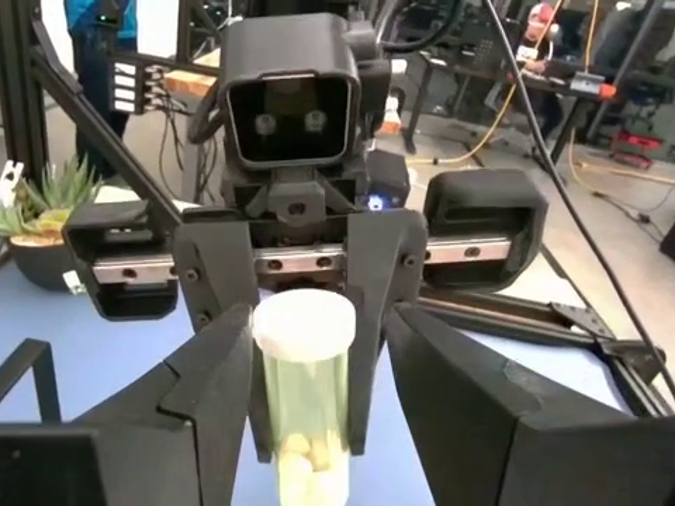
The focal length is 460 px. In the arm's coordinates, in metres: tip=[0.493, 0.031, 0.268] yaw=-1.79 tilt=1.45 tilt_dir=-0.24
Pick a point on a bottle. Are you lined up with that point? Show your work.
Bottle: pixel (303, 380)
Where the gripper would land if lowered straight down: (331, 333)
Offset right in the picture ~ -0.005 m
Offset up in the picture ~ -0.006 m
Picture right, in the arm's axes = (cos(yaw), sin(yaw)) = (cos(-1.79), sin(-1.79)) = (-0.217, -0.976)
Picture up, in the arm's axes = (-sin(yaw), cos(yaw)) = (0.976, -0.217)
Move = offset right * picture right + offset up * picture up = -0.005 * (-0.217, -0.976) + (-0.006) * (0.976, -0.217) = (-0.005, 0.006) m
New position = tip + move = (0.493, 0.031) + (-0.005, 0.006) = (0.488, 0.037) m
Distance to move = sqrt((-0.005)**2 + 0.006**2) = 0.008 m
Lined up (within 0.02 m)? 0.008 < 0.02, so yes
